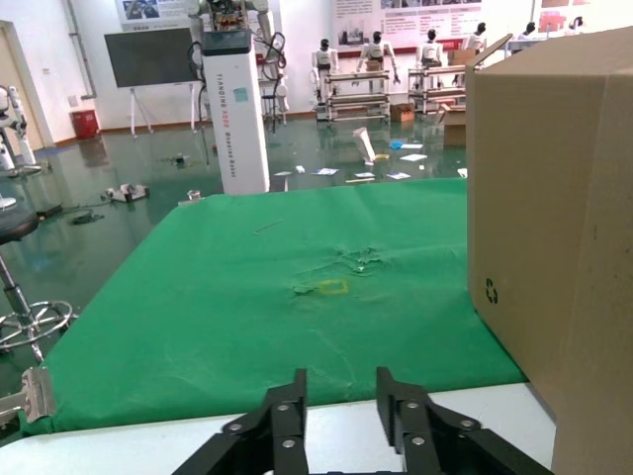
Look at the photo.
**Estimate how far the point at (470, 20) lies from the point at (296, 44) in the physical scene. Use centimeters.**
246.7 cm

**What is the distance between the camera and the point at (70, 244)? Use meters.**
2.623 m

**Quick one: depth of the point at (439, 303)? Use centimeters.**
46.2 cm

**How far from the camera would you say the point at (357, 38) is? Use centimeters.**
551.7 cm

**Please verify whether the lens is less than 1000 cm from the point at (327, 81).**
yep

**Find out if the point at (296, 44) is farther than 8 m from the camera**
nope

